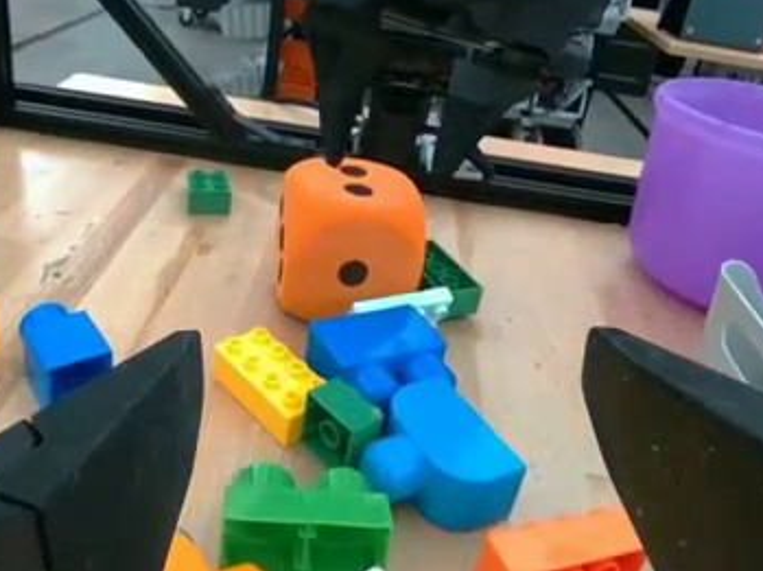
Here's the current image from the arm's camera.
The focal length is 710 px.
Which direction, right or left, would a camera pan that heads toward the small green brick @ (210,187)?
Left.

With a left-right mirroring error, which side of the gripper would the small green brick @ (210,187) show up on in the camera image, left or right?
Right.

